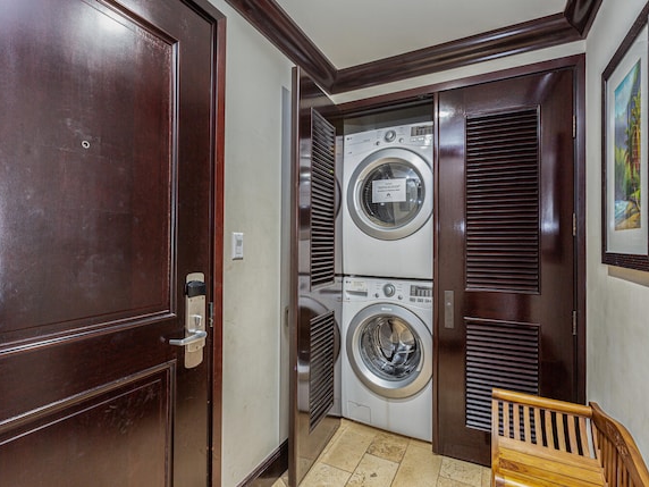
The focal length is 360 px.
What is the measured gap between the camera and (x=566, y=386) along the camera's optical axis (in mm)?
1800

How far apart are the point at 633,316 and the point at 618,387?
299 mm

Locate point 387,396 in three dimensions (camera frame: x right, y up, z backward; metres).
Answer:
(0.39, -0.96, -2.24)

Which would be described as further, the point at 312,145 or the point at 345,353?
the point at 345,353

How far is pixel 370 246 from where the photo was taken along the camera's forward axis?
2.31 meters

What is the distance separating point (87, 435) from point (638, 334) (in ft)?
5.27

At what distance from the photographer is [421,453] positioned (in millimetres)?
2070

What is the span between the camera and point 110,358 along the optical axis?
102 centimetres

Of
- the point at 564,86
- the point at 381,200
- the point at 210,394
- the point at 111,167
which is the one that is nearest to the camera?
the point at 111,167

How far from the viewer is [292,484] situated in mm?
1739

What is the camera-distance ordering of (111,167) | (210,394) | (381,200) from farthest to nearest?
1. (381,200)
2. (210,394)
3. (111,167)

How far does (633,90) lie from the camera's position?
3.55 ft

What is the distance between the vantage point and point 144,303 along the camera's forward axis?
1.12 metres

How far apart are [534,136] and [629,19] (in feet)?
2.35

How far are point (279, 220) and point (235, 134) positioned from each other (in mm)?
509

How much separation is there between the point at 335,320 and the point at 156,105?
1.59 metres

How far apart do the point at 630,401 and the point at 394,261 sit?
1.28m

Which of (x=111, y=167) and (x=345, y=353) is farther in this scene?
(x=345, y=353)

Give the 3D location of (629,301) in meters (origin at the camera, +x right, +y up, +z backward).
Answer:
(0.97, -0.18, -1.16)

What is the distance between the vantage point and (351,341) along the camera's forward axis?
7.64ft

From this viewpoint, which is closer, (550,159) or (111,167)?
(111,167)

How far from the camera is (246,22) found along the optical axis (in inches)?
62.1

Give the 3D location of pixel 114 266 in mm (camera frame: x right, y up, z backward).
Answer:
(-618, -66, -1030)
